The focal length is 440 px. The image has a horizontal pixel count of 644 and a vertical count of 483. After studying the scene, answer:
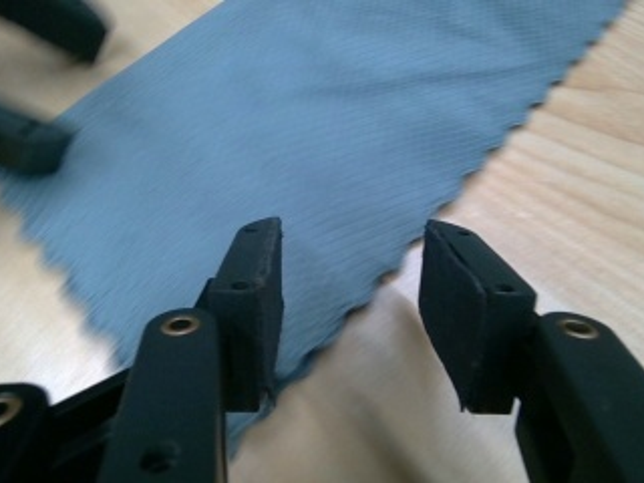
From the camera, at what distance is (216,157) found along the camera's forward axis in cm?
14.1

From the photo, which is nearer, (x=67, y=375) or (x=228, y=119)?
(x=67, y=375)

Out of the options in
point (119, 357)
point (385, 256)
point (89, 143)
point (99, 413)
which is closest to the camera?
point (99, 413)

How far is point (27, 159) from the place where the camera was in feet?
0.41

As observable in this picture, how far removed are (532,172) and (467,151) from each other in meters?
0.02

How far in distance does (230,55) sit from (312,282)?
9.7 centimetres

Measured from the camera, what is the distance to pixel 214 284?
72mm

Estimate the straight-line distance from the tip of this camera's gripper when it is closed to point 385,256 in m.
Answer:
0.01

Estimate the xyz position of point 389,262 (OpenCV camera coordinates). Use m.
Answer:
(0.019, 0.006, 0.122)

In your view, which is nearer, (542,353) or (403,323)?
(542,353)

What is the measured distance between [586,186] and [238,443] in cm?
12.3

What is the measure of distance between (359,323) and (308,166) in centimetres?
5.3

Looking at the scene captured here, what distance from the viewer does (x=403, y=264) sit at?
0.12m

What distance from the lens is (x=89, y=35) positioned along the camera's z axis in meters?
0.16

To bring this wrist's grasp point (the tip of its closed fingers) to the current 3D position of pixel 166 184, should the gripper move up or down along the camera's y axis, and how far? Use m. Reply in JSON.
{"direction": "up", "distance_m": 0.024}

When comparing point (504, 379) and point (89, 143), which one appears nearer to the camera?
point (504, 379)

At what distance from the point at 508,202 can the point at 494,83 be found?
0.164 ft

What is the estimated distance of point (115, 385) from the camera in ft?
0.21

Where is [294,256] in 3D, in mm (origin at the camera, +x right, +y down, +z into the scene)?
(-8, 4, 124)

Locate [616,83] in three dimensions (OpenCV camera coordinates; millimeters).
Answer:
(103, -55, 153)

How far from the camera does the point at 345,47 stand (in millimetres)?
163

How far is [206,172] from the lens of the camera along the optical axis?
13.9cm

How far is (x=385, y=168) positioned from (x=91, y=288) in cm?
9.1

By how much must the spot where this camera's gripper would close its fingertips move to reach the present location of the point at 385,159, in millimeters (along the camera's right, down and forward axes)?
(12, -32, 27)

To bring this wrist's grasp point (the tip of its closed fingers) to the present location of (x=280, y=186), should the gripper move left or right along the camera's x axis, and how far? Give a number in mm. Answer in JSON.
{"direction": "left", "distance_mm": 20}

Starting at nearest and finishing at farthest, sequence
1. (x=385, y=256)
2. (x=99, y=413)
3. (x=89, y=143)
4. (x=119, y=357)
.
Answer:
1. (x=99, y=413)
2. (x=119, y=357)
3. (x=385, y=256)
4. (x=89, y=143)

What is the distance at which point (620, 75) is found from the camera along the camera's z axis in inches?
6.11
